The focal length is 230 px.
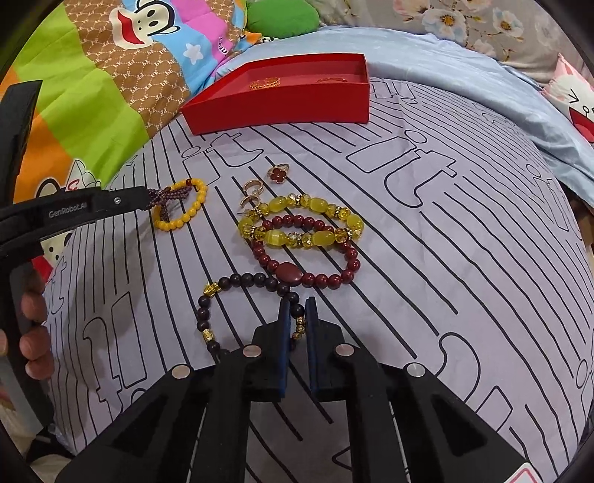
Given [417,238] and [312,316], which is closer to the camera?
[312,316]

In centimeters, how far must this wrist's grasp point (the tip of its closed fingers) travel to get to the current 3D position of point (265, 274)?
3.4

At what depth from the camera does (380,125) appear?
8.67 inches

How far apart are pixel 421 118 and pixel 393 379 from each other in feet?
0.951

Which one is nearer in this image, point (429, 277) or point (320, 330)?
point (320, 330)

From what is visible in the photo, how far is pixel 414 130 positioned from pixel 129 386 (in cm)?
35.5

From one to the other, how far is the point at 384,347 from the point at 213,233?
142 millimetres

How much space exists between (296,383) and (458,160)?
0.235 m

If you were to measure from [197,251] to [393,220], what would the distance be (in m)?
0.145

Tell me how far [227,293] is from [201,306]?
20mm

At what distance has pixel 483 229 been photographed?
13.3cm

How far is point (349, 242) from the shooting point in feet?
0.465

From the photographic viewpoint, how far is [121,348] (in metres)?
0.125

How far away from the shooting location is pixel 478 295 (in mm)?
110

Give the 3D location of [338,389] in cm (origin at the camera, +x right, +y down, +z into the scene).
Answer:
(1.3, 4.5, 6.4)

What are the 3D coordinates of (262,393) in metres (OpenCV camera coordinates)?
(-0.012, 0.047, 0.064)

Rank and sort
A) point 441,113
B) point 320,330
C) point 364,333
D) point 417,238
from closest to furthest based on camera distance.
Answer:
point 320,330, point 364,333, point 417,238, point 441,113

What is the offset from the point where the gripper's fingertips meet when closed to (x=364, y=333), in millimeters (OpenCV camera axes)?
(35, 9, -14)

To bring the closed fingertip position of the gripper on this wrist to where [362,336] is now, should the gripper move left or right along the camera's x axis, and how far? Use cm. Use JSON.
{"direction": "right", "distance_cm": 3.3}

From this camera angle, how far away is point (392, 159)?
7.26 inches

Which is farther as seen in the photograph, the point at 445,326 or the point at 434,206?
the point at 434,206

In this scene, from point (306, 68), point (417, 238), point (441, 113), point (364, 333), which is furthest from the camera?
point (306, 68)

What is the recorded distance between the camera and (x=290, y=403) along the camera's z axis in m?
0.099

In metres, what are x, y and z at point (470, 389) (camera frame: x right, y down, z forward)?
(0.096, 0.078, 0.083)

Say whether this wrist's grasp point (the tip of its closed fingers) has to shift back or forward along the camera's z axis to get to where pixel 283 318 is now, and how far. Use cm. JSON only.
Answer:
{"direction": "back", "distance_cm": 2.9}

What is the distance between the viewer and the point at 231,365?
6.9 cm

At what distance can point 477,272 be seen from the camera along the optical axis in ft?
0.386
